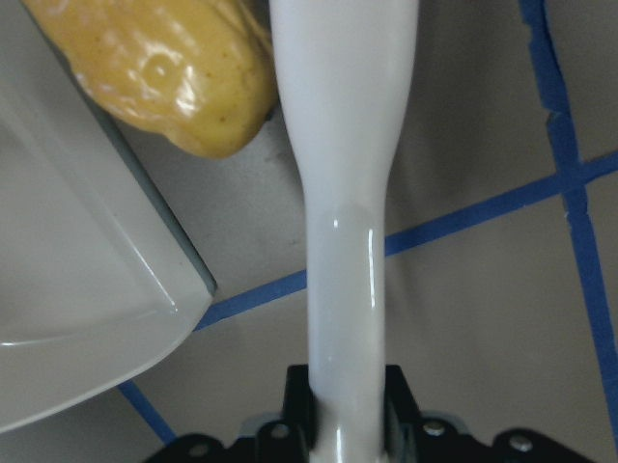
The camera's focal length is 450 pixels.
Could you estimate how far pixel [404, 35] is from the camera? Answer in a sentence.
Measured from the camera, pixel [404, 35] is 13.1 cm away.
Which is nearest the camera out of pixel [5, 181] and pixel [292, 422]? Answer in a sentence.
Of pixel [5, 181] and pixel [292, 422], the lower depth value goes to pixel [292, 422].
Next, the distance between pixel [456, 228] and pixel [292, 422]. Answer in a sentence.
The segment joining pixel [456, 228] and pixel [292, 422] has a length of 11.9 cm.
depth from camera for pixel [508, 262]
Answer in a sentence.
From the lens, pixel [508, 262] is about 20.6 cm away.
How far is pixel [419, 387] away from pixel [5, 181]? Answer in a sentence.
A string stretched from pixel [419, 387] to pixel [5, 181] would measure 22.3 cm.
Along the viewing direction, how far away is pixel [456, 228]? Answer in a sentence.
Seen from the camera, pixel [456, 228] lies at a depth of 19.9 cm.
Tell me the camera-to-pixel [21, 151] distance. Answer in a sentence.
In camera coordinates, pixel [21, 151] has a depth of 18.7 cm.
